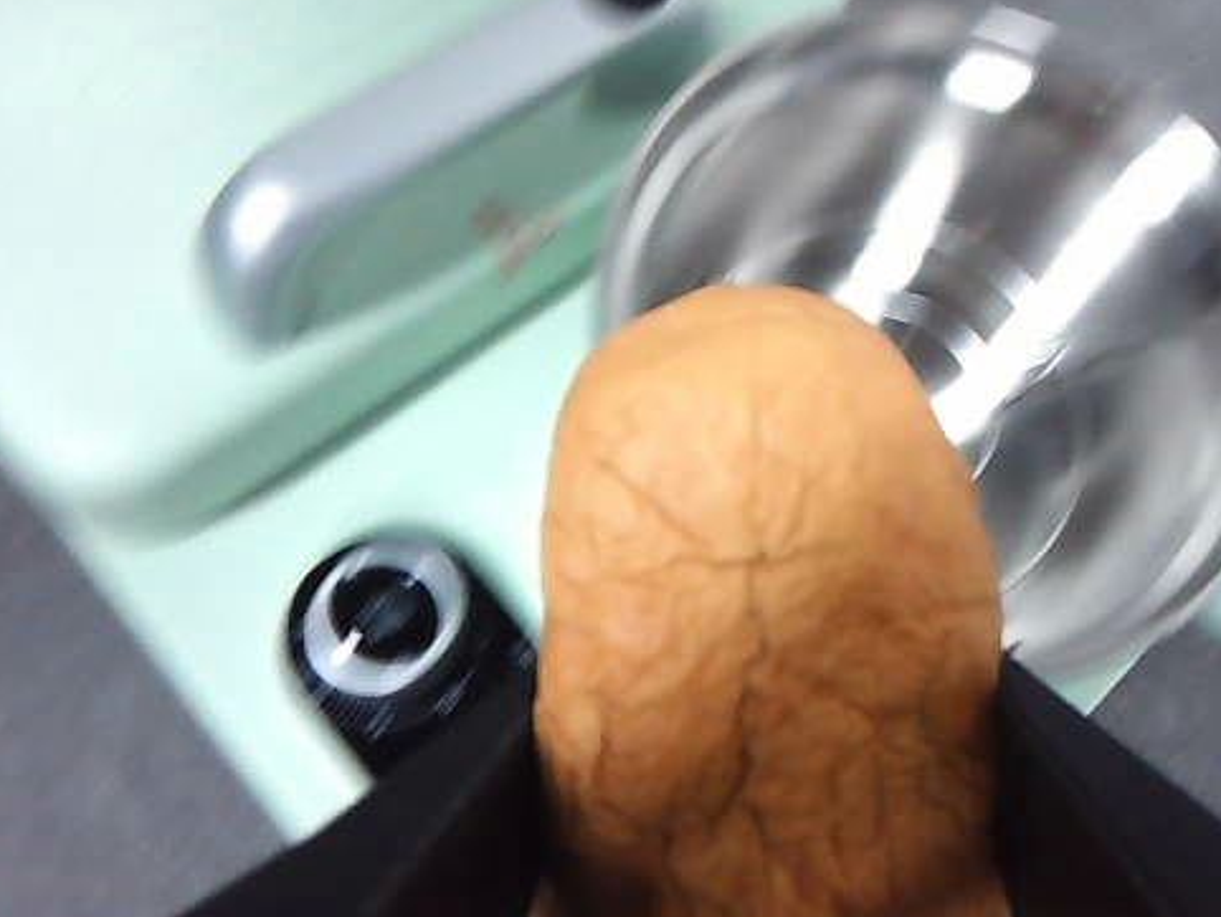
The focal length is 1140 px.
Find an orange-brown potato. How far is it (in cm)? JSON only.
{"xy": [773, 601], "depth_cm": 10.2}
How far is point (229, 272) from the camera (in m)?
0.245
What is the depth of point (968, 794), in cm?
10.6
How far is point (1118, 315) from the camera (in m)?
0.274
